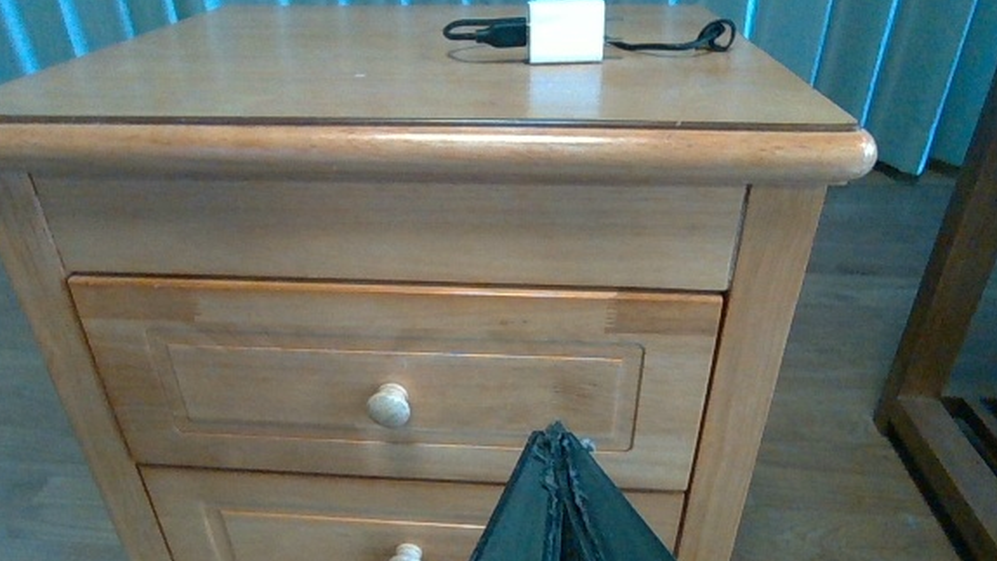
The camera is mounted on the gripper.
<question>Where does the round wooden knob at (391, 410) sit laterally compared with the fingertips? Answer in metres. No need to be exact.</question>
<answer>Left 0.06 metres.</answer>
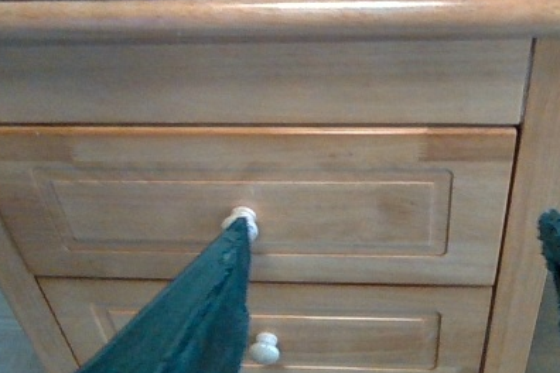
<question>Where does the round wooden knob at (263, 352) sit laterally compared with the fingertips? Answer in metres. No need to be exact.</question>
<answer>Left 0.08 metres.</answer>
